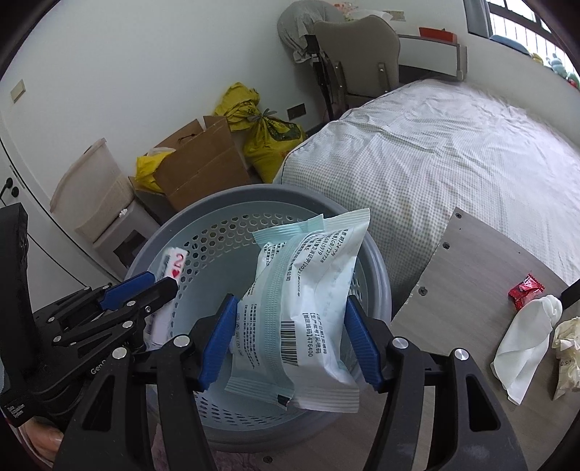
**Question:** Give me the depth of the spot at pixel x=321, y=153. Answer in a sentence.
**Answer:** As far as I can tell, the spot at pixel x=321, y=153 is 18.7 inches from the camera.

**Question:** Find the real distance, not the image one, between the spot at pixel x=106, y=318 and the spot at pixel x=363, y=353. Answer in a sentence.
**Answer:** The real-world distance between the spot at pixel x=106, y=318 and the spot at pixel x=363, y=353 is approximately 5.5 inches.

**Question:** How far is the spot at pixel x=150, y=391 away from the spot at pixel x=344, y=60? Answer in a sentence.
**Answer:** Going straight from the spot at pixel x=150, y=391 to the spot at pixel x=344, y=60 covers 54.4 inches.

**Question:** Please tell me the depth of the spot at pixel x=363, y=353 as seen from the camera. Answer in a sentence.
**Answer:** The camera is separated from the spot at pixel x=363, y=353 by 3.1 inches.

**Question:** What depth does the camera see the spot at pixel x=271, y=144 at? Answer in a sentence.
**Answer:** The distance from the camera to the spot at pixel x=271, y=144 is 45.1 inches.

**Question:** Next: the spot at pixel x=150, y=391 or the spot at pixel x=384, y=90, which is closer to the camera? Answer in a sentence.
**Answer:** Weighing the spot at pixel x=150, y=391 against the spot at pixel x=384, y=90 for camera distance, the nearer is the spot at pixel x=150, y=391.

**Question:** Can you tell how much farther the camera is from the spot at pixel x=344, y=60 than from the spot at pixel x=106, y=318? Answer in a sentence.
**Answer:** How much farther the spot at pixel x=344, y=60 is than the spot at pixel x=106, y=318 from the camera: 30.4 inches.

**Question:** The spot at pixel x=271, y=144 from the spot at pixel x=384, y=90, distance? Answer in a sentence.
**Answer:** The spot at pixel x=271, y=144 and the spot at pixel x=384, y=90 sit about 27.2 inches from each other.

